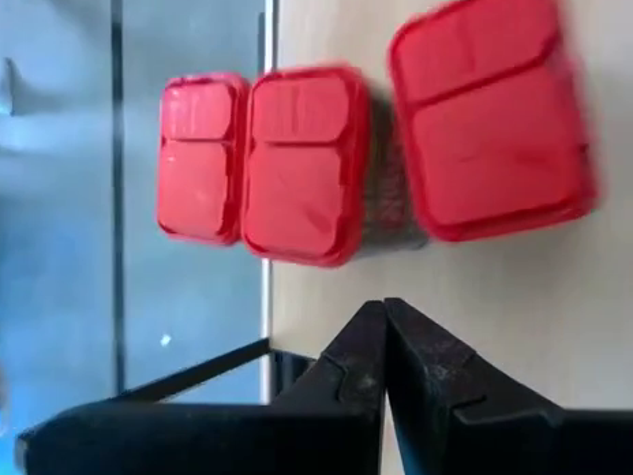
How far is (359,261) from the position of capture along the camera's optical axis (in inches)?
9.24

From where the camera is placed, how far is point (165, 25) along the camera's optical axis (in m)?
1.618

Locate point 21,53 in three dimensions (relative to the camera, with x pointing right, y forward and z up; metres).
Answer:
(-1.422, 2.204, 0.887)

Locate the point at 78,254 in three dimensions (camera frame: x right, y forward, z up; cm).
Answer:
(-105.3, 201.5, -7.6)

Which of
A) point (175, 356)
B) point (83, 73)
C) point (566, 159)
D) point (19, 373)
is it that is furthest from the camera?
point (19, 373)

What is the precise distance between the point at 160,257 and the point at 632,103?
1.695 m

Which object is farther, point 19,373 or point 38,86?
point 19,373

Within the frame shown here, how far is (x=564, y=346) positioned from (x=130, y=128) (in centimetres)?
184.4

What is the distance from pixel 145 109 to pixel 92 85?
0.378m

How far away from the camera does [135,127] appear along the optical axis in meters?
1.744

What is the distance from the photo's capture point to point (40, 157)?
215.4 cm

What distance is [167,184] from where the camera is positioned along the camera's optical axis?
195 millimetres

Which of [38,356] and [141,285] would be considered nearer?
[141,285]

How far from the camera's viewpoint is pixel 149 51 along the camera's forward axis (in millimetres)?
1675

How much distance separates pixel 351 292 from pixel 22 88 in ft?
8.401

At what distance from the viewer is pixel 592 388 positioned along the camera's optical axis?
17.6 centimetres

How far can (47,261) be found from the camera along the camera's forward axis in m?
2.166

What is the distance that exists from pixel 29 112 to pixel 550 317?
8.452 ft

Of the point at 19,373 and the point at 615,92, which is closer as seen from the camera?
the point at 615,92

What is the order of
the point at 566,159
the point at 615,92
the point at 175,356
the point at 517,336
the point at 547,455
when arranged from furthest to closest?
the point at 175,356, the point at 517,336, the point at 615,92, the point at 566,159, the point at 547,455

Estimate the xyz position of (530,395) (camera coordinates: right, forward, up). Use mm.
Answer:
(29, 58, -22)

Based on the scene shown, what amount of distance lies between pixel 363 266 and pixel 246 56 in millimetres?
1330

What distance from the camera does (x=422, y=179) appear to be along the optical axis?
0.428 ft
